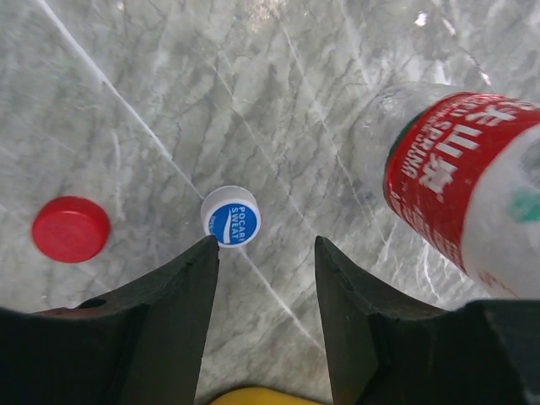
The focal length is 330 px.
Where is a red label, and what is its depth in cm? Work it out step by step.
Position in the image: (435, 166)
Endpoints: (419, 233), (486, 95)
Size in the image = sqrt((486 - 419)^2 + (233 - 95)^2) = 153 px
Actual size: about 5.6 cm
Depth = focal length * actual size / size in the image = 330 * 5.6 / 153 = 12.1 cm
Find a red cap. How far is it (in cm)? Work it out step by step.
Position in the image: (72, 225)
Endpoints: (56, 259), (86, 199)
Size in the image = sqrt((86 - 56)^2 + (259 - 199)^2) = 67 px
Actual size: about 3.2 cm
Depth = focal length * actual size / size in the image = 330 * 3.2 / 67 = 15.8 cm
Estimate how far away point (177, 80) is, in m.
0.145
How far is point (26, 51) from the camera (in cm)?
12.7
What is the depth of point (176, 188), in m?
0.167
